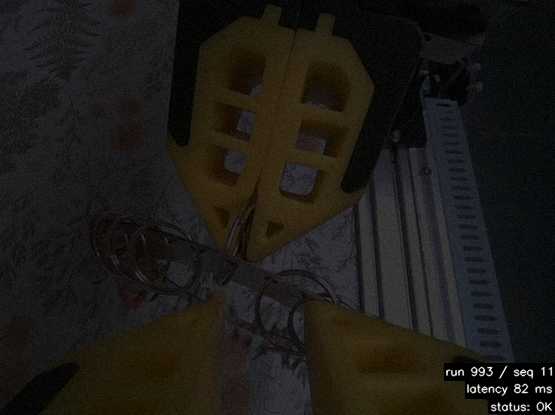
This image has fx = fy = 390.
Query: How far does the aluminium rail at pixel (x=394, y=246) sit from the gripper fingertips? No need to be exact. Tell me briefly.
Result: 32 cm in a straight line.
